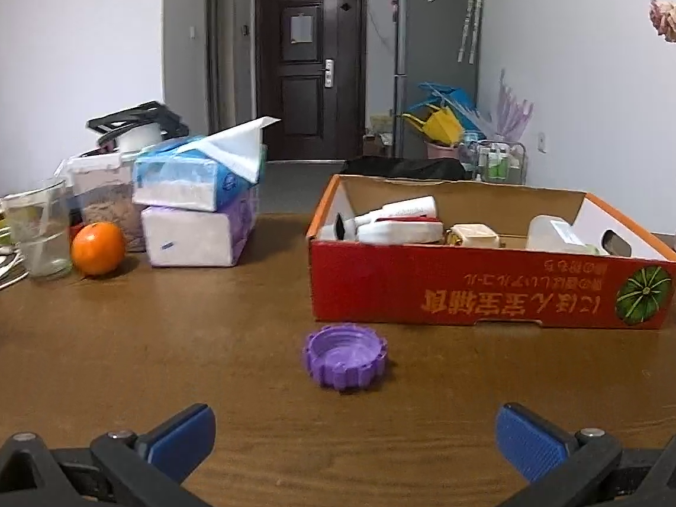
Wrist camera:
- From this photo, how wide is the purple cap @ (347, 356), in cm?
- 5.4 cm
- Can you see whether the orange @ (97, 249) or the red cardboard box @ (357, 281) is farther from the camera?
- the orange
